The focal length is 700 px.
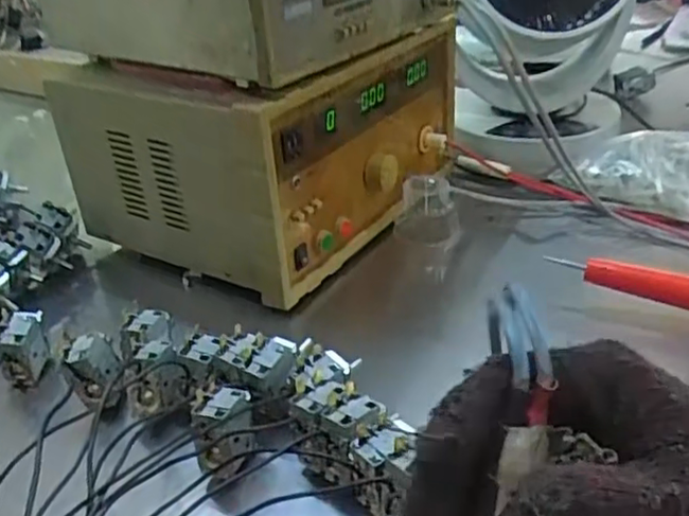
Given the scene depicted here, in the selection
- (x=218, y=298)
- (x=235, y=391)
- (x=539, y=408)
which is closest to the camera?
(x=539, y=408)

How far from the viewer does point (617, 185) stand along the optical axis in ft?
2.21

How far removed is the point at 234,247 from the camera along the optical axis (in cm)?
56.6

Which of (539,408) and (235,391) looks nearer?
(539,408)

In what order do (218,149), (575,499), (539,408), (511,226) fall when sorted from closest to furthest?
(575,499) → (539,408) → (218,149) → (511,226)

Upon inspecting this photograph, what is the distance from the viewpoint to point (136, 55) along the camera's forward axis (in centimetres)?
56.1

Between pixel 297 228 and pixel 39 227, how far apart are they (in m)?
0.24

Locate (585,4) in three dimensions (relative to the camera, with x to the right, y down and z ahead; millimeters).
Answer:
(271, -285, 789)

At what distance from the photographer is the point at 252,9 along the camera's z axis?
45.8 cm

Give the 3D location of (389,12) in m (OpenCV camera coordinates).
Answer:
(0.037, -0.200, 0.571)

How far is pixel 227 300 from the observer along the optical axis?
0.60m

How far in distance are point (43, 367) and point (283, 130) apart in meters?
0.25

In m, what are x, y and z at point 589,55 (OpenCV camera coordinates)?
(0.288, -0.238, 0.823)

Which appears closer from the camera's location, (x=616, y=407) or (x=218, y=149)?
(x=616, y=407)

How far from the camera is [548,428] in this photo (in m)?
0.26

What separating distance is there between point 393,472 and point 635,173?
0.43 metres

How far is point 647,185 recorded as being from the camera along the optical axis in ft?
2.16

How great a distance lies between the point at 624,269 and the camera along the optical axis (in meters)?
0.53

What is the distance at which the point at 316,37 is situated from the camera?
1.669 ft

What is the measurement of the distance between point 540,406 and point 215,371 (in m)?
0.25

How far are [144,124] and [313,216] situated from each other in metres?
0.15

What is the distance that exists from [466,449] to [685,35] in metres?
1.17
